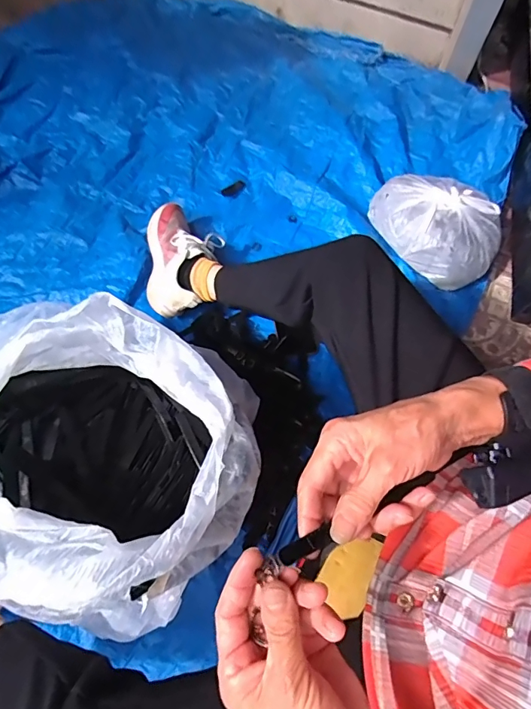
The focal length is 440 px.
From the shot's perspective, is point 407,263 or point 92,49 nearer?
point 407,263

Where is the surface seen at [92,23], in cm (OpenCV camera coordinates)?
(-42.2, -80.8, 107.8)

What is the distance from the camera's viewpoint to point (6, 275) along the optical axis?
36.72 inches

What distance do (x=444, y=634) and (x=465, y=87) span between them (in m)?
1.194

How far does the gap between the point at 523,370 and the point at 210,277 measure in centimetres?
59.9

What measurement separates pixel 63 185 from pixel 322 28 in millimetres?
828

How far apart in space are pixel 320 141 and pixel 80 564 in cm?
100.5

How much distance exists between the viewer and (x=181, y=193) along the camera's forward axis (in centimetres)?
100.5

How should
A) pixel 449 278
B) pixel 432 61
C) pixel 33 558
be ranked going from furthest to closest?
pixel 432 61 > pixel 449 278 > pixel 33 558

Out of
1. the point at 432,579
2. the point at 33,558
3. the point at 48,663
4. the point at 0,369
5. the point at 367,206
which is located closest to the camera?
the point at 432,579

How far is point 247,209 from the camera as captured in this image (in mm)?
998

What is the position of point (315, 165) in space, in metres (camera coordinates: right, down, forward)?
(0.117, -0.439, 1.028)

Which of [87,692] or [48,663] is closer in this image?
[87,692]

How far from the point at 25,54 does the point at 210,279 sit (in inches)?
31.73

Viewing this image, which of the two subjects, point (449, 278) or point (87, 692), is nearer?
point (87, 692)

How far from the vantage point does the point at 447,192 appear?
91.0cm

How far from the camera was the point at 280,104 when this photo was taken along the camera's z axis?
43.71 inches

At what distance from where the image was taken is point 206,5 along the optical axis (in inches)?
46.44

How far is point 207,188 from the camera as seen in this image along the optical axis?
3.340 feet

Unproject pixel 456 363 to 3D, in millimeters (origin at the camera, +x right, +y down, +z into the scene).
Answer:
(221, 10, 512)

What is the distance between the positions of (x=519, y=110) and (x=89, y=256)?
983 mm

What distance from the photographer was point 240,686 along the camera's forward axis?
10.05 inches

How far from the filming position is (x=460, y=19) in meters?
1.050
